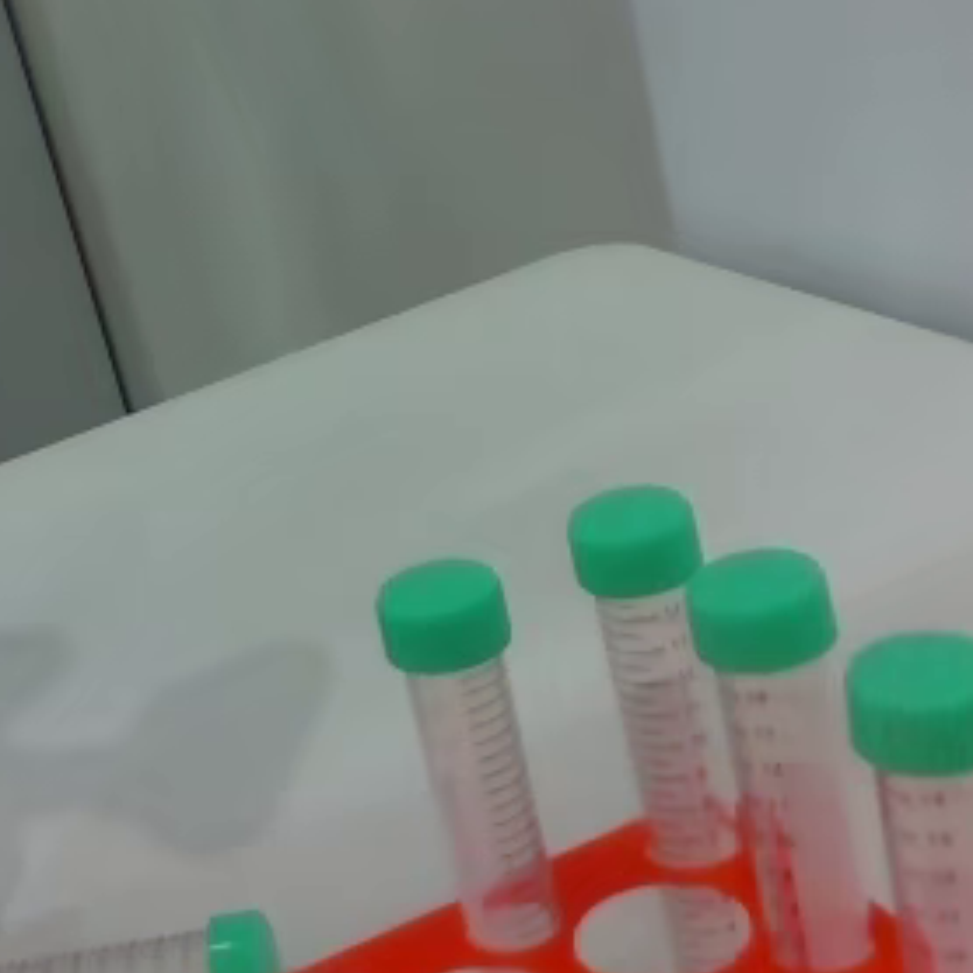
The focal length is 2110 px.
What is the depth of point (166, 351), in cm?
220.5
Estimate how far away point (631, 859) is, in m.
0.39
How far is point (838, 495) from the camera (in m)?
0.64
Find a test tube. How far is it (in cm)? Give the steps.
Position in the image: (442, 614)
Opposite edges: (434, 562), (499, 948)
Size in the image = sqrt((499 - 434)^2 + (948 - 562)^2) = 391 px
Actual size: about 7.0 cm
Distance = focal length * actual size / size in the image = 2110 * 7.0 / 391 = 37.8 cm
